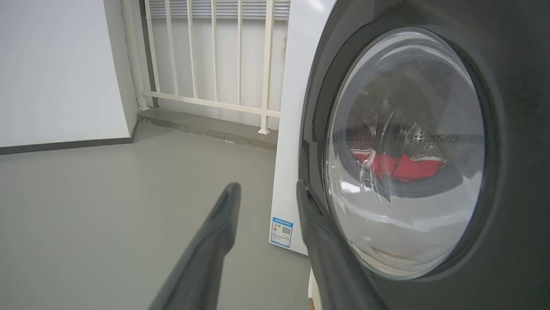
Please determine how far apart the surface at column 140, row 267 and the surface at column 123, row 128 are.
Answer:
Roughly 0.97 meters in a straight line.
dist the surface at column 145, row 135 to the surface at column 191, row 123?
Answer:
About 0.32 meters, straight-line.
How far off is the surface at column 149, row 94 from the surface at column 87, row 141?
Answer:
About 0.46 meters, straight-line.
